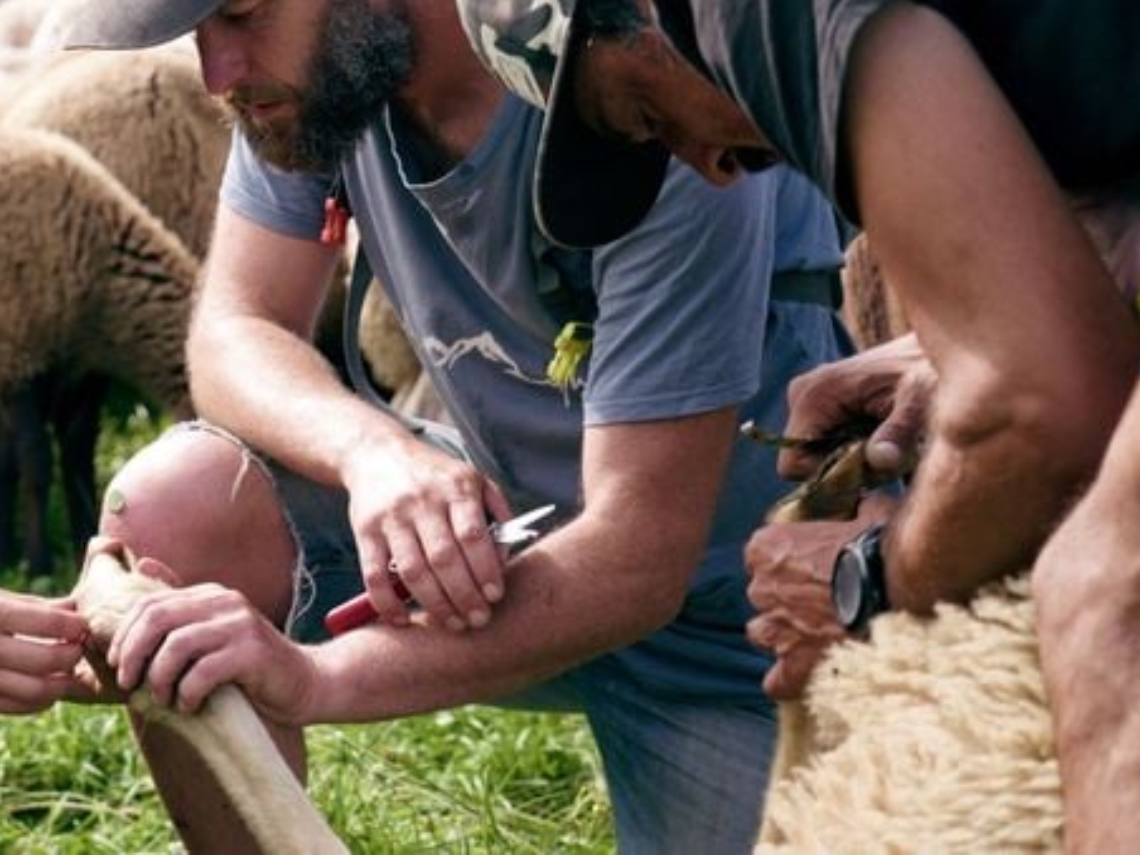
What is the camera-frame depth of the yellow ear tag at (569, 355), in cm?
323.4
